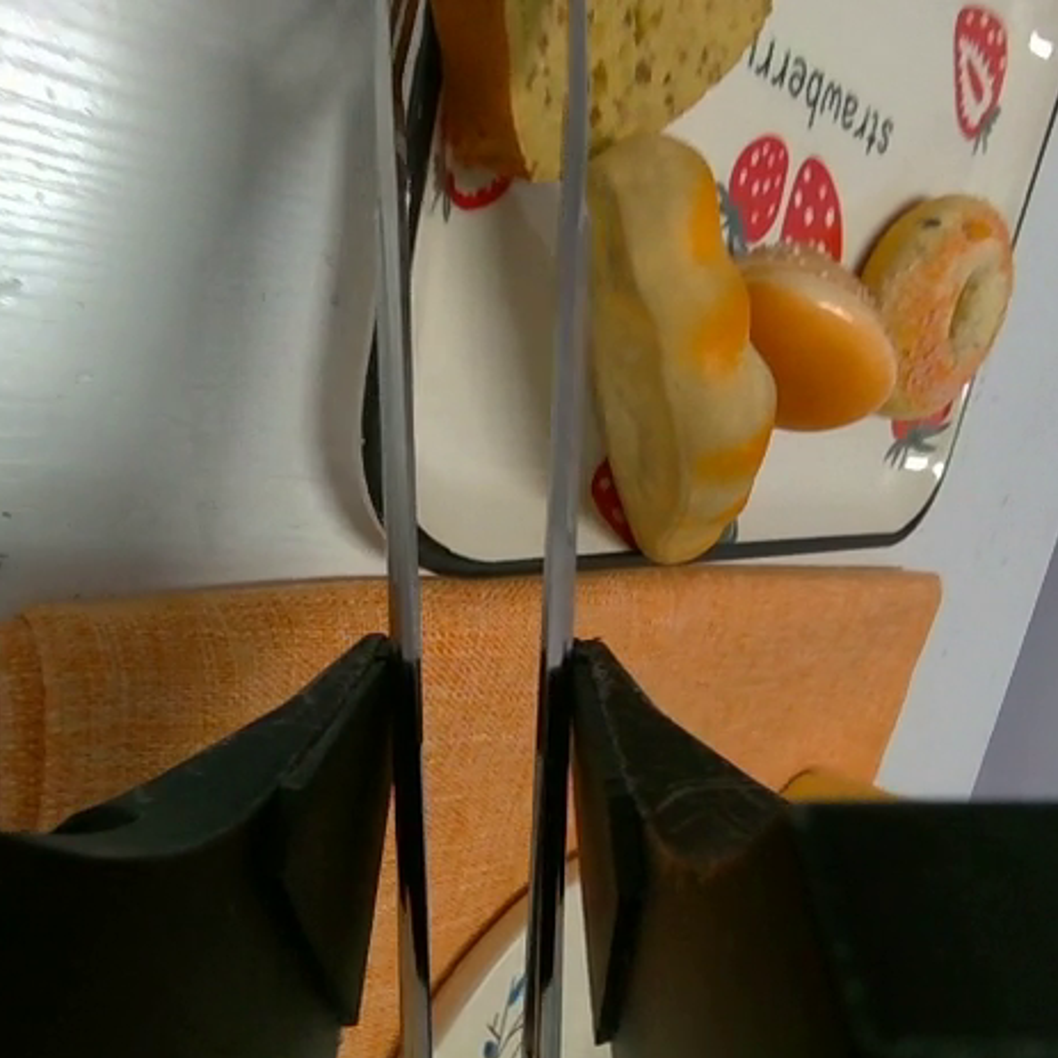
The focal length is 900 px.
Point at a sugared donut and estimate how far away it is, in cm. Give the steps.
Position in the image: (940, 268)
Opposite edges: (928, 201), (955, 396)
Span in pixels = √((955 − 928)² + (396 − 201)²) = 197 px
True span ≈ 7.8 cm
Distance from the camera = focal length × true span ÷ span in pixels = 900 × 7.8 ÷ 197 = 35.6 cm
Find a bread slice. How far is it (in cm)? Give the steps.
Position in the image: (682, 387)
Opposite edges: (593, 364), (747, 328)
Span in pixels = √((747 − 593)² + (364 − 328)²) = 158 px
True span ≈ 3.8 cm
Distance from the camera = focal length × true span ÷ span in pixels = 900 × 3.8 ÷ 158 = 21.6 cm
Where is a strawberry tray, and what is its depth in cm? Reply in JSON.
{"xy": [860, 108], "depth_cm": 32.9}
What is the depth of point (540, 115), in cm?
18.2
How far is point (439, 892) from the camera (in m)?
0.284
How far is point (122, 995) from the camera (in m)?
0.056
